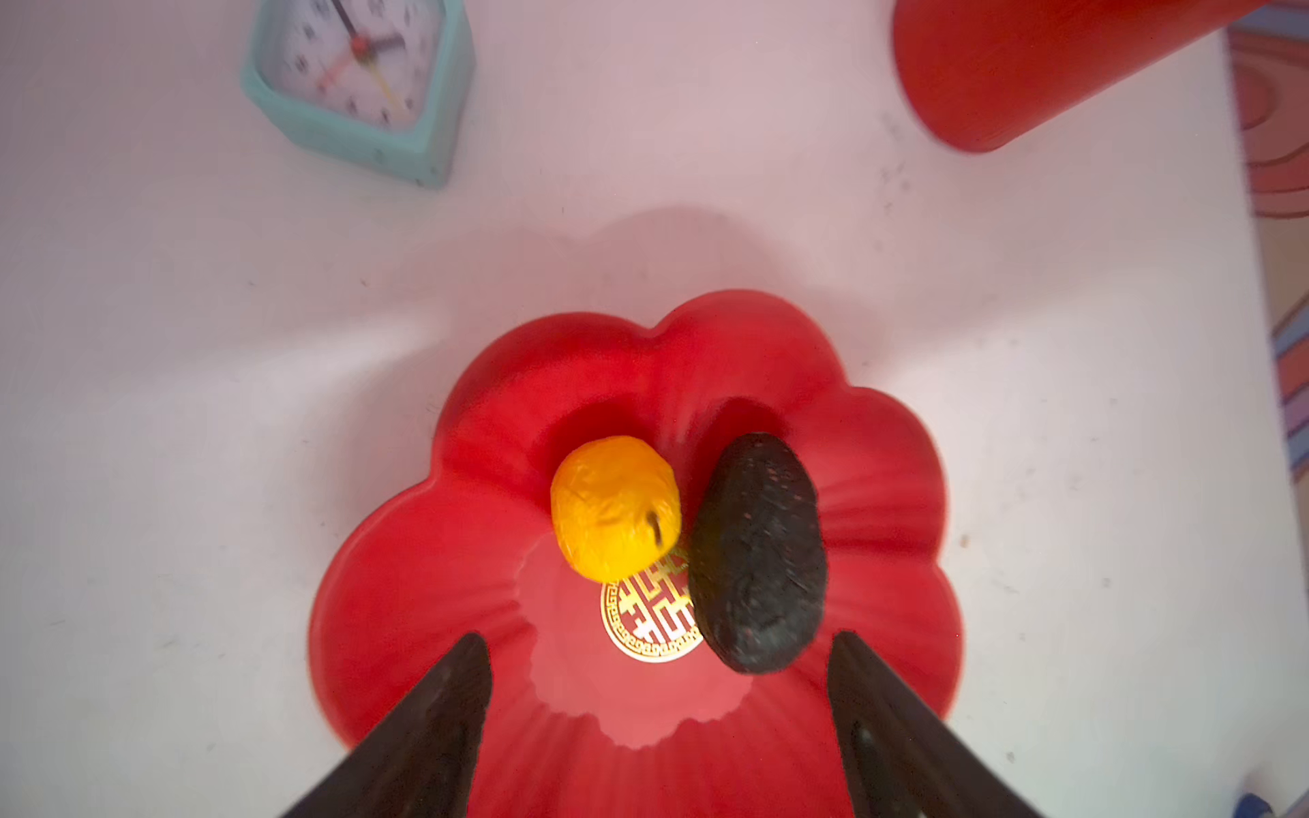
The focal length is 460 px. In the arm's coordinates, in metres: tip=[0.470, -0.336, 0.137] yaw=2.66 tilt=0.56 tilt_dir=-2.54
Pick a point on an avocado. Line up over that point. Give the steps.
Avocado: at (757, 553)
Where the gripper would land: (597, 561)
Offset right in the picture ≈ 0.059 m
Offset up in the picture ≈ -0.001 m
Picture right, in the arm's axes = (cos(yaw), sin(yaw)) = (cos(2.66), sin(2.66)) = (-0.886, 0.463)
Picture up, in the arm's axes = (-sin(yaw), cos(yaw)) = (-0.463, -0.886)
Move = offset right × picture right + offset up × picture up = 0.059 × (-0.886, 0.463) + (-0.001) × (-0.463, -0.886) = (-0.052, 0.028) m
Target = tip + move = (0.470, -0.336) + (-0.052, 0.028) = (0.418, -0.308) m
Length of the move = √((-0.052)² + 0.028²) = 0.059 m
Lined up to begin with (within 0.02 m)? 0.059 ≥ 0.02, so no
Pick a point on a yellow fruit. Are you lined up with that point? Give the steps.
Yellow fruit: at (614, 506)
Where the gripper would land: (597, 561)
Offset right in the picture ≈ 0.005 m
Offset up in the picture ≈ 0.018 m
Picture right, in the arm's axes = (cos(yaw), sin(yaw)) = (cos(2.66), sin(2.66)) = (-0.886, 0.463)
Picture up, in the arm's axes = (-sin(yaw), cos(yaw)) = (-0.463, -0.886)
Move = offset right × picture right + offset up × picture up = 0.005 × (-0.886, 0.463) + 0.018 × (-0.463, -0.886) = (-0.013, -0.014) m
Target = tip + move = (0.470, -0.336) + (-0.013, -0.014) = (0.457, -0.350) m
Length of the move = √((-0.013)² + (-0.014)²) = 0.019 m
Lined up (within 0.02 m)? 0.019 < 0.02, so yes
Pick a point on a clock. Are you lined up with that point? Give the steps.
Clock: at (362, 77)
Where the gripper would land: (597, 561)
Offset right in the picture ≈ -0.078 m
Offset up in the picture ≈ 0.159 m
Picture right, in the arm's axes = (cos(yaw), sin(yaw)) = (cos(2.66), sin(2.66)) = (-0.886, 0.463)
Picture up, in the arm's axes = (-sin(yaw), cos(yaw)) = (-0.463, -0.886)
Move = offset right × picture right + offset up × picture up = -0.078 × (-0.886, 0.463) + 0.159 × (-0.463, -0.886) = (-0.005, -0.177) m
Target = tip + move = (0.470, -0.336) + (-0.005, -0.177) = (0.465, -0.513) m
Length of the move = √((-0.005)² + (-0.177)²) = 0.177 m
Lined up (within 0.02 m)? 0.177 ≥ 0.02, so no
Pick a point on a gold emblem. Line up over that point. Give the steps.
Gold emblem: at (648, 615)
Where the gripper would land: (597, 561)
Offset right in the picture ≈ 0.033 m
Offset up in the picture ≈ -0.041 m
Picture right, in the arm's axes = (cos(yaw), sin(yaw)) = (cos(2.66), sin(2.66)) = (-0.886, 0.463)
Picture up, in the arm's axes = (-sin(yaw), cos(yaw)) = (-0.463, -0.886)
Move = offset right × picture right + offset up × picture up = 0.033 × (-0.886, 0.463) + (-0.041) × (-0.463, -0.886) = (-0.010, 0.052) m
Target = tip + move = (0.470, -0.336) + (-0.010, 0.052) = (0.460, -0.284) m
Length of the move = √((-0.010)² + 0.052²) = 0.053 m
Lined up to begin with (within 0.02 m)? 0.053 ≥ 0.02, so no
